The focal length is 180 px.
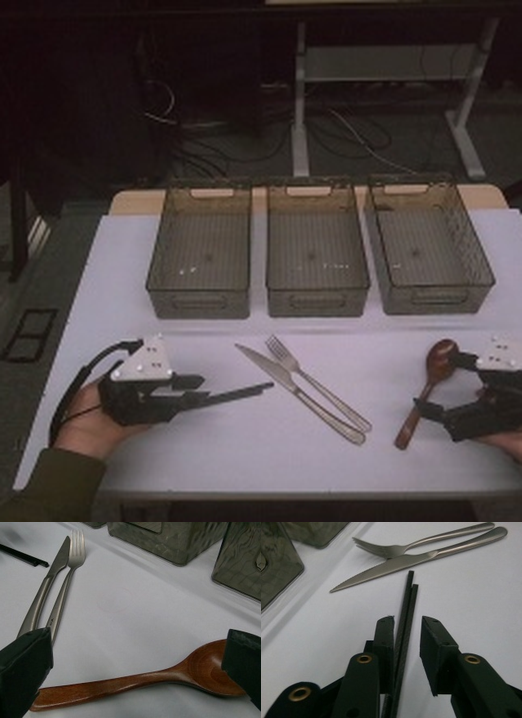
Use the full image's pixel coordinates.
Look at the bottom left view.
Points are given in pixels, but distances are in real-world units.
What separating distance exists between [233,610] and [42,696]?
0.182 meters

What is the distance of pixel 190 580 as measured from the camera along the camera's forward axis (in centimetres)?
20.4

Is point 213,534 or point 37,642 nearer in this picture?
point 37,642

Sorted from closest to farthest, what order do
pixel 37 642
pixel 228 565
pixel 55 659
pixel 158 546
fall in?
pixel 37 642 → pixel 55 659 → pixel 228 565 → pixel 158 546

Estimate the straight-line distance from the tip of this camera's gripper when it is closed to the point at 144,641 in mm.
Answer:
49

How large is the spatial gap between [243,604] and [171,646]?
0.086 m

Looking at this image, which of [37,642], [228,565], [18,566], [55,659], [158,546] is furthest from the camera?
[18,566]

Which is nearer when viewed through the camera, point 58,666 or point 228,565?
point 58,666

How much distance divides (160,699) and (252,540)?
0.150 m

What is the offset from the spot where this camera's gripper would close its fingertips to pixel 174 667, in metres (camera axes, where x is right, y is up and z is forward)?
(0.031, -0.027, 0.022)

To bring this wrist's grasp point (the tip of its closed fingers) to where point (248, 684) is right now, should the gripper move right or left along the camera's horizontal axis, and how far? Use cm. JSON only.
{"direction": "right", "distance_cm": 4.8}

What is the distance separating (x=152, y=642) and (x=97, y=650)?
0.049 m

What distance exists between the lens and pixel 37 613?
7.33 inches

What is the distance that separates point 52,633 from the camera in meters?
0.168

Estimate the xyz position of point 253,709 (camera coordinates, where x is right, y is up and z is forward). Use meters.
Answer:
(0.081, -0.059, 0.121)

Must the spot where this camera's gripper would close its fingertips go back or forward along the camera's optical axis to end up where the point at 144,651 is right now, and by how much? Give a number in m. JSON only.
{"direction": "forward", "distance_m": 0.040}

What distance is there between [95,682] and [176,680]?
0.060m

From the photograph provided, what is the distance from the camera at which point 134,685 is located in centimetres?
13.0

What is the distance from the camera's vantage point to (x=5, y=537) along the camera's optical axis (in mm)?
320

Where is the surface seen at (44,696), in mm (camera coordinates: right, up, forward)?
(-65, -58, 128)

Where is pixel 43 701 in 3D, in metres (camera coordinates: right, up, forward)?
(-0.065, -0.060, 0.126)

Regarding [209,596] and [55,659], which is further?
[209,596]

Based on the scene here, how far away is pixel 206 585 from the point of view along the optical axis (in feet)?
0.649

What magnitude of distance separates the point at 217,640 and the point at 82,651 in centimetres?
11.8

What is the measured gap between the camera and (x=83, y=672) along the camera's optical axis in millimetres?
144

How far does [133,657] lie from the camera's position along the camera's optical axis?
0.149m

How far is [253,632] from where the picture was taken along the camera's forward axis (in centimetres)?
15.7
